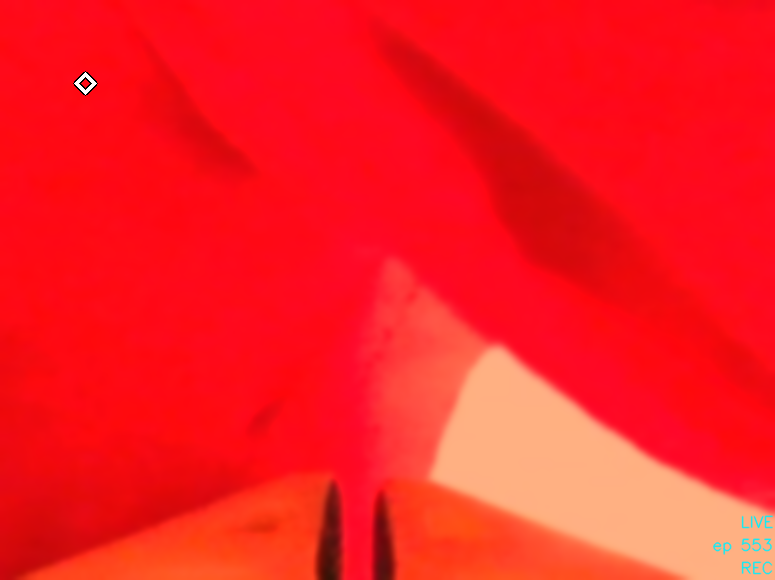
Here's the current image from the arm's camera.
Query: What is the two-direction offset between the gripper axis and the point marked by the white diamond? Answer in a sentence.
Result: The planar move that aligns the end effector with the point marked by the white diamond is 27 mm to the left and 40 mm up.
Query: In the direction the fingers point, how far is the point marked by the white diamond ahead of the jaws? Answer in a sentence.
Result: Counting only the direction the gripper points, the point marked by the white diamond is ahead of the jaw tips by 18 mm.
